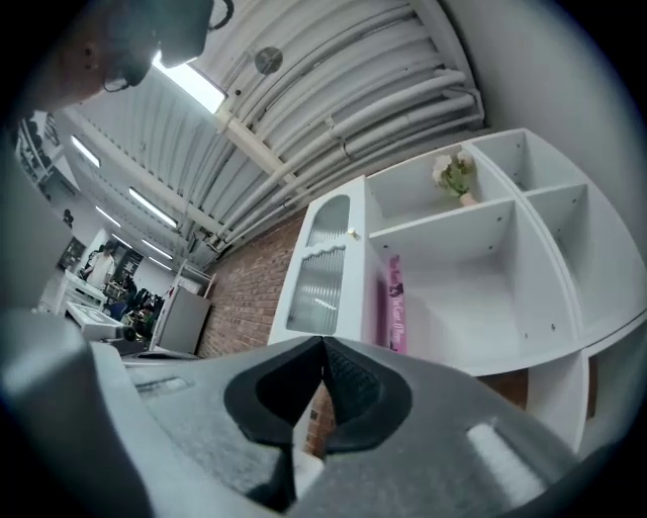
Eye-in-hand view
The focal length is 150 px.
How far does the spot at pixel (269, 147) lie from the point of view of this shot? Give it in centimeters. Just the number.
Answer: 150.4
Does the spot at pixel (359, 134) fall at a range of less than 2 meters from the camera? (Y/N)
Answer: Y
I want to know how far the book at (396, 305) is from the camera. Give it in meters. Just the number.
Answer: 0.305
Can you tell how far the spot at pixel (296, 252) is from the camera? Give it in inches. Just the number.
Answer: 23.8
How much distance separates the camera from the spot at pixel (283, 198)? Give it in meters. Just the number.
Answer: 1.601
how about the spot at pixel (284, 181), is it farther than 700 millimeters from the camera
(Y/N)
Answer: Y
